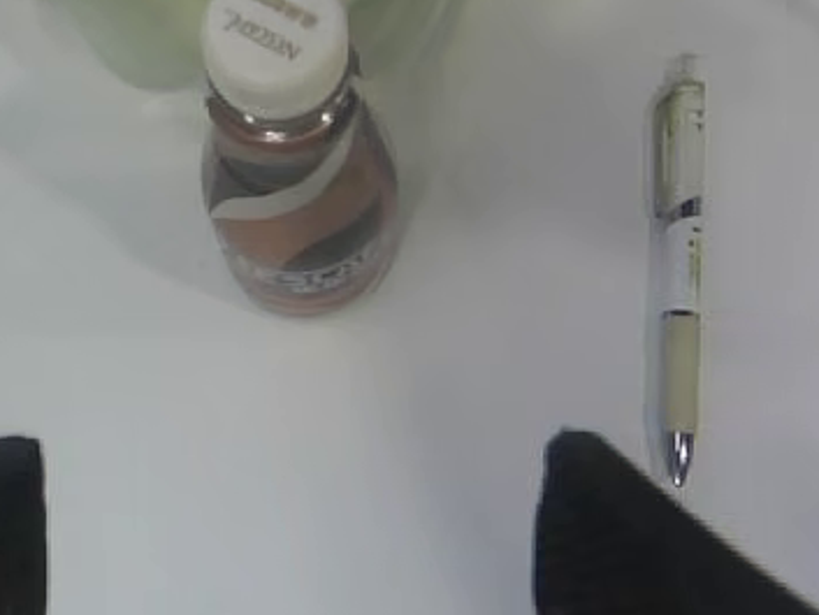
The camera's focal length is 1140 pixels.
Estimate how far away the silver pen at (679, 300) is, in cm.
40.0
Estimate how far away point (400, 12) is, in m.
0.42
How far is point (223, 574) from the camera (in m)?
0.36
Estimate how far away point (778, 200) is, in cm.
39.1
